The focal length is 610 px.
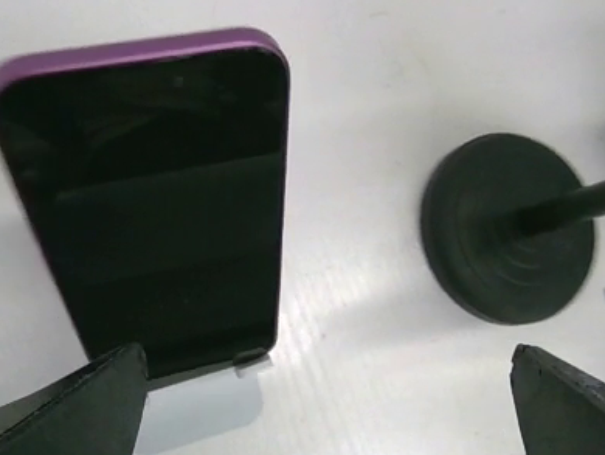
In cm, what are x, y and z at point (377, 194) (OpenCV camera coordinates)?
(4.1, -1.7, 33.4)

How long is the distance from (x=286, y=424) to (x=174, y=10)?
0.218 meters

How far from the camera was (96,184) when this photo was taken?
0.161m

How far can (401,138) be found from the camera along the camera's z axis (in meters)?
0.345

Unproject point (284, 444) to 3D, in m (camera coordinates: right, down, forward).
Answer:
(-0.009, 0.108, 0.295)

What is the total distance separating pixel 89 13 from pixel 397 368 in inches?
9.33

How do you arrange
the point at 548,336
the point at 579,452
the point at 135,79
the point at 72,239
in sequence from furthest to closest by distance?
1. the point at 548,336
2. the point at 72,239
3. the point at 135,79
4. the point at 579,452

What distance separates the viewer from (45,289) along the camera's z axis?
28.2 centimetres

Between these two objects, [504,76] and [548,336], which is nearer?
[548,336]

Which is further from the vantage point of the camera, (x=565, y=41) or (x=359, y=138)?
(x=565, y=41)

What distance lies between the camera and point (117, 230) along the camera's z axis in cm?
17.7

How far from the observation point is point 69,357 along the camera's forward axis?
27.9 centimetres

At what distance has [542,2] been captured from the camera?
39.1cm

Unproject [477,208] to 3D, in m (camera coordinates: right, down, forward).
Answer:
(0.096, -0.010, 0.333)

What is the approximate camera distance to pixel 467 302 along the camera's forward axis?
12.87 inches

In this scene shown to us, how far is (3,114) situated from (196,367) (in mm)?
143

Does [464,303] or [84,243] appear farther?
[464,303]

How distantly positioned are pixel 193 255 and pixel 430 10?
0.803 ft

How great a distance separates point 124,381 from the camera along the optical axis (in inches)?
5.33

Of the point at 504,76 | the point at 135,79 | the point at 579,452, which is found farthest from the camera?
the point at 504,76

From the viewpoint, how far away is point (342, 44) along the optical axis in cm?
34.7

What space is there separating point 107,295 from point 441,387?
0.197m
